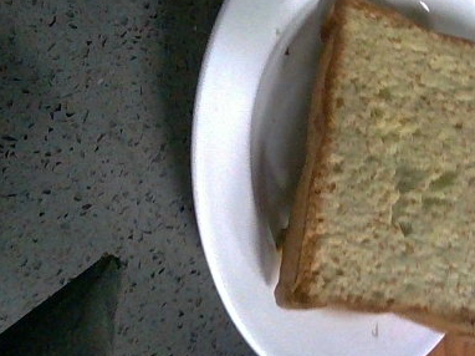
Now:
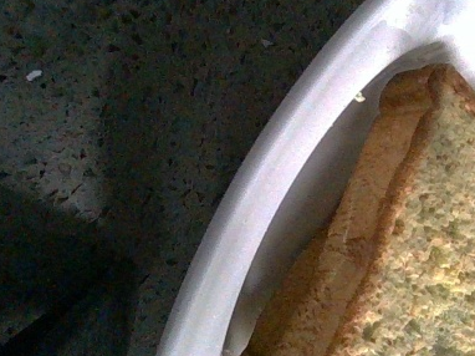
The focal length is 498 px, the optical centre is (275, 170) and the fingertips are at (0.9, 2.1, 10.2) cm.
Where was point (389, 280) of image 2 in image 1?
[343, 134]
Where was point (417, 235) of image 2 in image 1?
[355, 103]
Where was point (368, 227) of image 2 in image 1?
[319, 107]
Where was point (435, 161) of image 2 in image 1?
[356, 55]
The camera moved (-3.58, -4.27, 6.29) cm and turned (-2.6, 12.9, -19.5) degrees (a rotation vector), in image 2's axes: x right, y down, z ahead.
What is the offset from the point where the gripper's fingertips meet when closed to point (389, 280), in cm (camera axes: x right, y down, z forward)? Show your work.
Match in image 1: (343, 134)
Lens distortion: small
Without the rotation = (343, 134) rotated by (2.6, -12.9, 19.5) degrees = (244, 118)
Shift in y = 118 − 280 = -162 px
Pixels from centre = 118 − 170 = -52 px
Depth = (focal length × move down − pixels from centre × move ahead) / shift = (498 × (-4.27) − (-52) × 6.29) / (-162) = (-2126.46 − (-327.08)) / (-162) = -1799.38 / (-162) = 11.1 cm
Right of the camera = (x − centre x) × depth / focal length = (389 − 275) × 11.1 / 498 = 2.5 cm
Down from the camera = (y − centre y) × depth / focal length = (280 − 170) × 11.1 / 498 = 2.5 cm
From the fingertips = (right, down, depth) − fingertips = (2.5, 2.5, 11.1) − (0.9, 2.1, 10.2) = (1.6, 0.4, 0.9) cm
Between the fingers? maybe
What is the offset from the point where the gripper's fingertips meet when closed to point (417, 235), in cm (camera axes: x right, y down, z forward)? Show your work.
Match in image 1: (355, 103)
Lens distortion: small
Without the rotation = (355, 103) rotated by (2.6, -12.9, 19.5) degrees = (266, 93)
Shift in x = 266 − 417 = -151 px
Pixels from centre = 266 − 275 = -9 px
Depth = (focal length × move right − pixels from centre × move ahead) / shift = (498 × (-3.58) − (-9) × 6.29) / (-151) = (-1782.84 − (-56.61)) / (-151) = -1726.23 / (-151) = 11.4 cm
Right of the camera = (x − centre x) × depth / focal length = (417 − 275) × 11.4 / 498 = 3.3 cm
Down from the camera = (y − centre y) × depth / focal length = (235 − 170) × 11.4 / 498 = 1.5 cm
From the fingertips = (right, down, depth) − fingertips = (3.3, 1.5, 11.4) − (0.9, 2.1, 10.2) = (2.4, -0.6, 1.2) cm
Between the fingers? maybe
